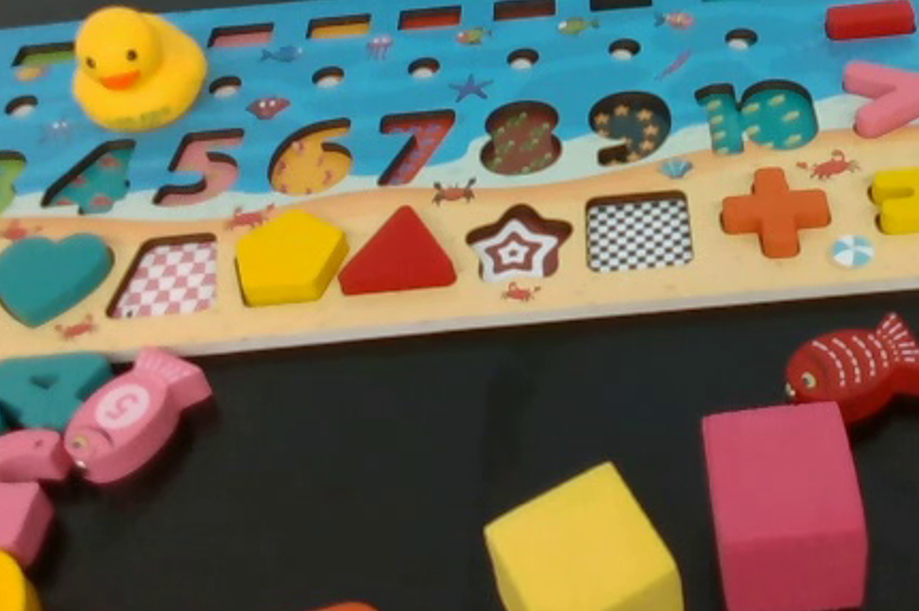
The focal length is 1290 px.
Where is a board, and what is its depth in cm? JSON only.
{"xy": [578, 116], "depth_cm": 50.7}
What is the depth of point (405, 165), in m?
0.491
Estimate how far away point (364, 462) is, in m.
0.399
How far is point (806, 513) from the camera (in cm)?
33.5
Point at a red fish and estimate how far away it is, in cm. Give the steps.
Location: (858, 368)
Edges: (842, 331), (873, 415)
Size in the image = sqrt((873 - 842)^2 + (415 - 331)^2) = 90 px
Actual size ≈ 2.8 cm
Depth = focal length * actual size / size in the image = 1290 * 2.8 / 90 = 40.1 cm
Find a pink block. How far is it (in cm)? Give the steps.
Location: (781, 468)
Edges: (715, 519), (862, 501)
Size in the image = sqrt((862 - 715)^2 + (519 - 501)^2) = 148 px
Actual size ≈ 3.8 cm
Depth = focal length * actual size / size in the image = 1290 * 3.8 / 148 = 33.1 cm
